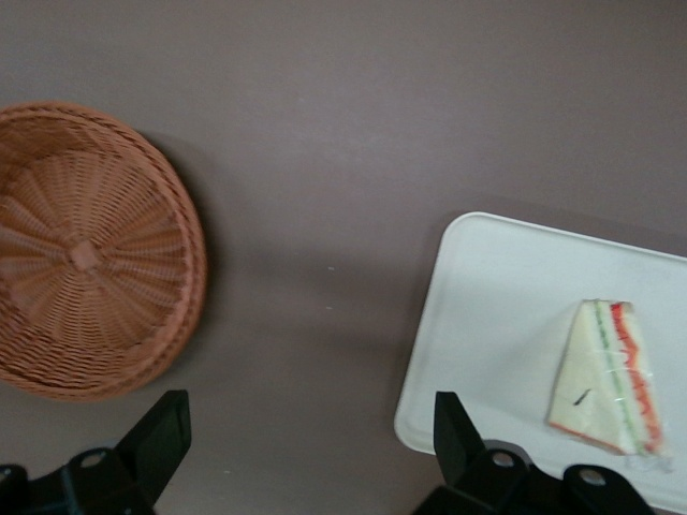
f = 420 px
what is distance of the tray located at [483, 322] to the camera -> 43.5 centimetres
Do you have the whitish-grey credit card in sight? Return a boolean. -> false
